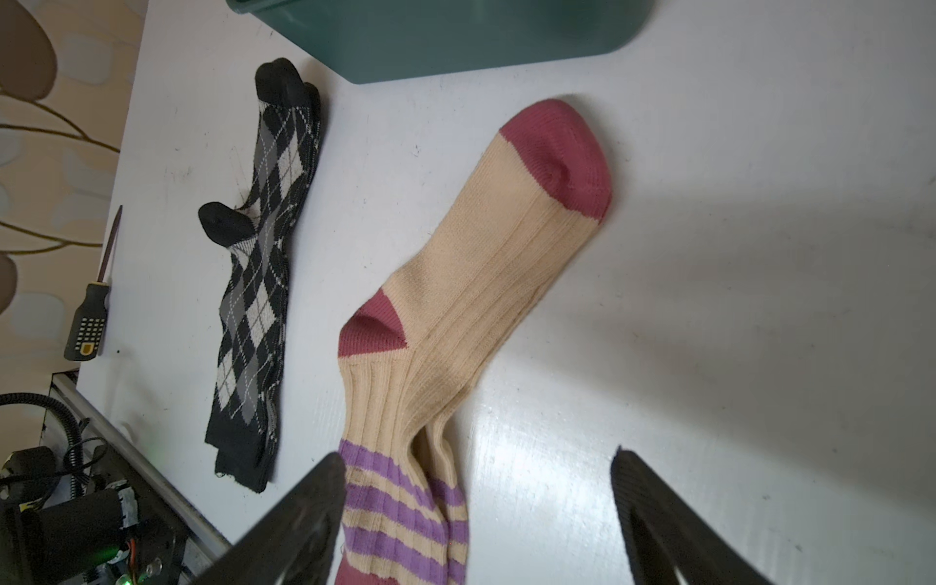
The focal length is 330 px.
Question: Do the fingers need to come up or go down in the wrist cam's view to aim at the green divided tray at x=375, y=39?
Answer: Up

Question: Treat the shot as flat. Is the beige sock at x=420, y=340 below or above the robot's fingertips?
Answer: Above

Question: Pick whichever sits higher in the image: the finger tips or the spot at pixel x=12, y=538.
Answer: The finger tips

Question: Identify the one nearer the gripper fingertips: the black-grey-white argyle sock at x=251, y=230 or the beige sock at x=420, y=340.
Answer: The beige sock

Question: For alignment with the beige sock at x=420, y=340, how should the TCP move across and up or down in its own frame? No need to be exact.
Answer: 3 cm left; 3 cm down

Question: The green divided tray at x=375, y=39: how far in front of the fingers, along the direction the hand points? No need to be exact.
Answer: 17 cm

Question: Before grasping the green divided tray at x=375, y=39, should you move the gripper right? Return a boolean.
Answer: False

